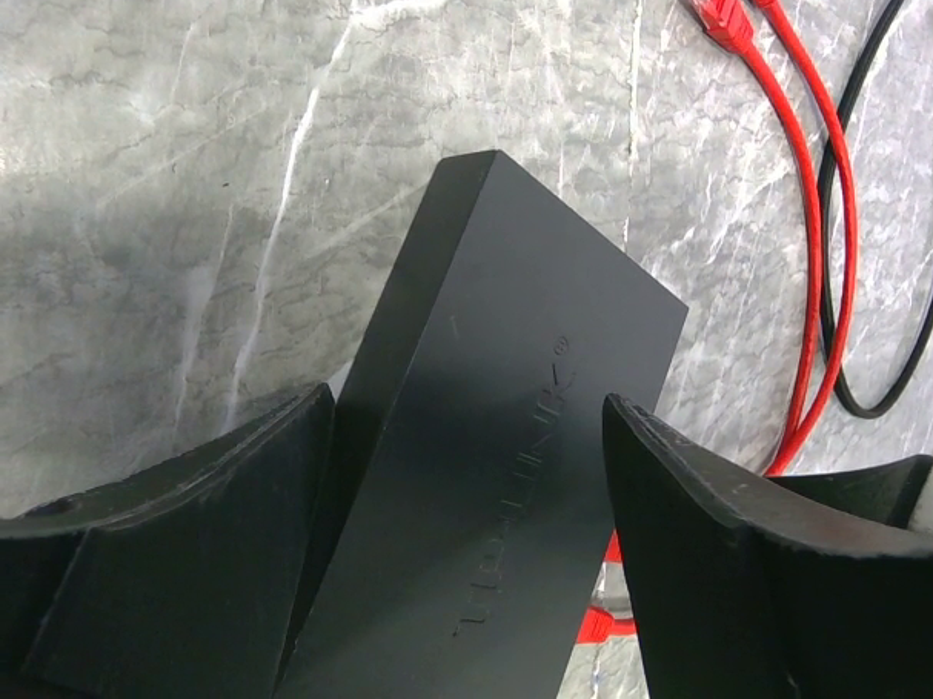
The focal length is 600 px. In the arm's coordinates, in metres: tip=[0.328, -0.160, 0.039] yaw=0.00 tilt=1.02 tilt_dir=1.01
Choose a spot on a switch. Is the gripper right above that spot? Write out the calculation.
Switch: at (492, 469)
Going straight down, the gripper lands at: (463, 405)
Error right in the image ≈ 0.011 m
Error up in the image ≈ -0.018 m
Image right, in the arm's axes = (cos(yaw), sin(yaw)) = (cos(0.00), sin(0.00)) = (1.000, 0.000)
Image up, in the arm's axes = (-sin(yaw), cos(yaw)) = (0.000, 1.000)
Move = error right × image right + error up × image up = 0.011 × (1.000, 0.000) + (-0.018) × (0.000, 1.000) = (0.011, -0.018) m
Goal = tip + move = (0.328, -0.160) + (0.011, -0.018) = (0.339, -0.178) m
Distance to move = √(0.011² + (-0.018)²) = 0.021 m
Lined up (within 0.02 m)? 0.021 ≥ 0.02, so no
